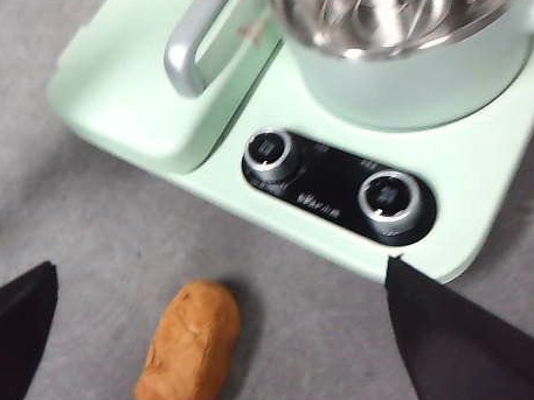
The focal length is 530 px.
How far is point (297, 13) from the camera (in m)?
0.325
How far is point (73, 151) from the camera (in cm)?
52.7
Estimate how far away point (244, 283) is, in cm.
39.4
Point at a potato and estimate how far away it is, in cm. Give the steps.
Pixel: (186, 365)
Endpoints: (153, 339), (228, 366)
Span in the image = √((228 − 153)² + (366 − 339)²) = 80 px
True span ≈ 5.4 cm
Depth = focal length × true span / span in the image = 530 × 5.4 / 80 = 35.8 cm
